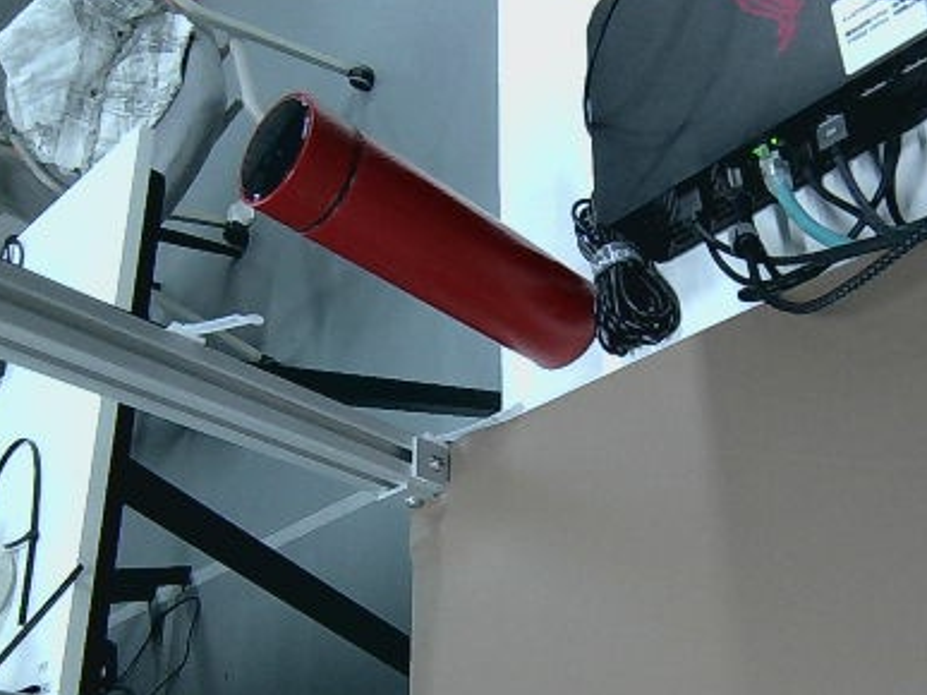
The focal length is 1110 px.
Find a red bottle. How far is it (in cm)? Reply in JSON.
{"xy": [422, 231], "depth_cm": 59.2}
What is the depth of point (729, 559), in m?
0.509
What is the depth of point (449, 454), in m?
0.706
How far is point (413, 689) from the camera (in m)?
0.658
